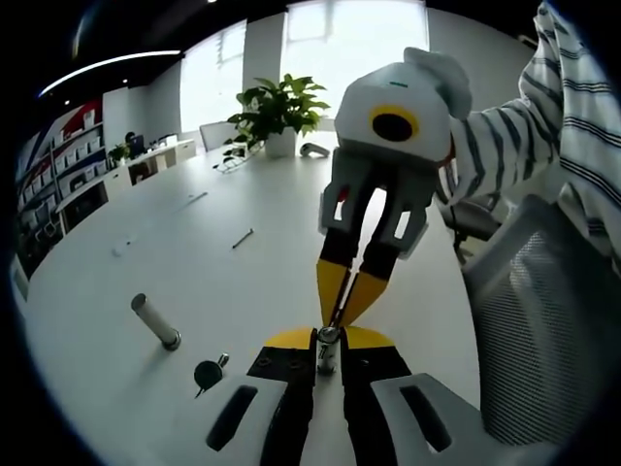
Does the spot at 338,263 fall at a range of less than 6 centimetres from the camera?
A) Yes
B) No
B

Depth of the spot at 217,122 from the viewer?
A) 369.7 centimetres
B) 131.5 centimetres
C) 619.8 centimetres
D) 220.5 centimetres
B

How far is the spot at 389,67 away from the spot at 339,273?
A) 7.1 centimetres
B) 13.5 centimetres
B

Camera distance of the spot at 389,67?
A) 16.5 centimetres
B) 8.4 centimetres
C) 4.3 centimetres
B

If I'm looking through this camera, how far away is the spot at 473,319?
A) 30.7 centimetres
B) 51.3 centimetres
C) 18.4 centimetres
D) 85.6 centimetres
C

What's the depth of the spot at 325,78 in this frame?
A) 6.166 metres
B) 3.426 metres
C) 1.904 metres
C

